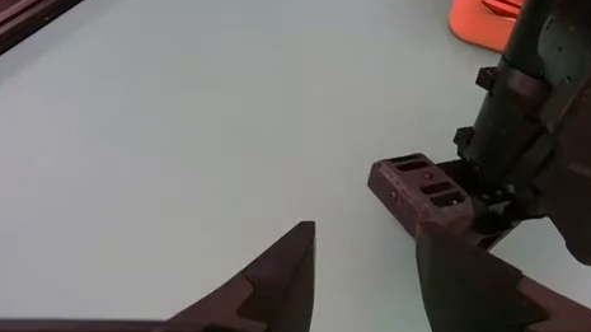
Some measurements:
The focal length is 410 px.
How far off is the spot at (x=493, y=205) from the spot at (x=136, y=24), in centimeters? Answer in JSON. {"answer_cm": 38.1}
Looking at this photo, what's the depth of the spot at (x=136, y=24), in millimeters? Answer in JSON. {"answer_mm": 432}
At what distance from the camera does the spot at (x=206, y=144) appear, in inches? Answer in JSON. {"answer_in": 13.9}
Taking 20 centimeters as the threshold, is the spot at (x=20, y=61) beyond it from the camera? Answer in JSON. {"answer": true}
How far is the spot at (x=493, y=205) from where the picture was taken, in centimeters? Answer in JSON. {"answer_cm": 23.2}
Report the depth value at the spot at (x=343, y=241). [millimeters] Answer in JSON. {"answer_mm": 311}
